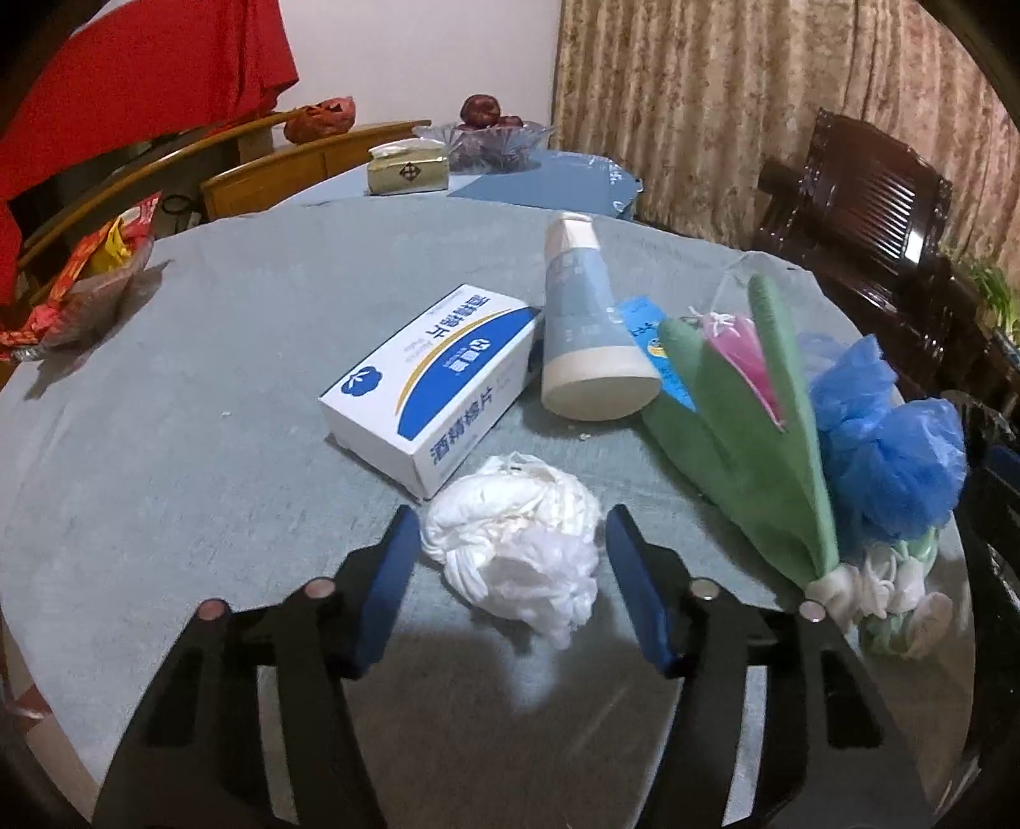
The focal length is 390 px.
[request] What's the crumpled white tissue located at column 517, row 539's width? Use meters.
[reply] 0.054 meters
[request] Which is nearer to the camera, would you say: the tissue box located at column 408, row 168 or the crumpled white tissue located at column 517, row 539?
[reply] the crumpled white tissue
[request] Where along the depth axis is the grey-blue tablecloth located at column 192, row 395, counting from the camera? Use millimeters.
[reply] 194 millimeters
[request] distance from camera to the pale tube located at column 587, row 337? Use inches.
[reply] 5.8 inches
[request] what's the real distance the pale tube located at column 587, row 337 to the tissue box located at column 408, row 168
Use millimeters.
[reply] 477 millimeters
